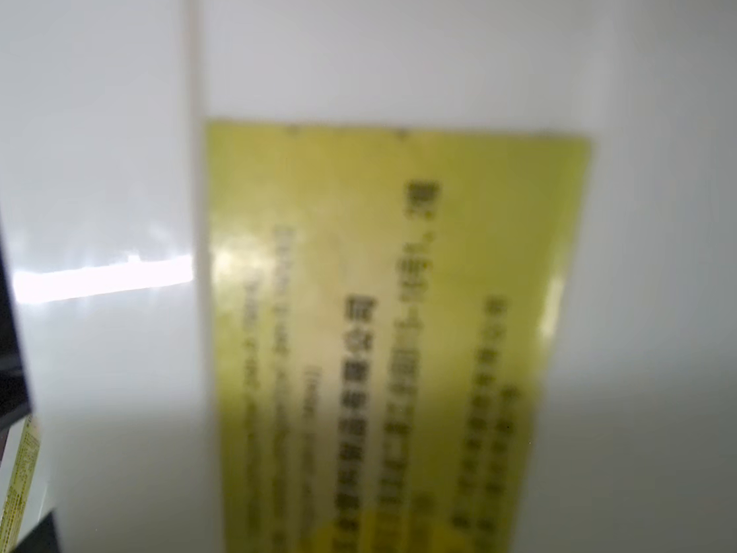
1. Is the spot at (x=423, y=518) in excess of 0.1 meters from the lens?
No
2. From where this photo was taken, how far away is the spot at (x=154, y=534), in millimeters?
59
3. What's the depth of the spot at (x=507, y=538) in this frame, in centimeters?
6.4
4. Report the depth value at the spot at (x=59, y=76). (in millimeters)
40
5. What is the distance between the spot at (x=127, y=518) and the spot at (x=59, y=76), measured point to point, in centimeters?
5.2
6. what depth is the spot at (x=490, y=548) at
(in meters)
0.065
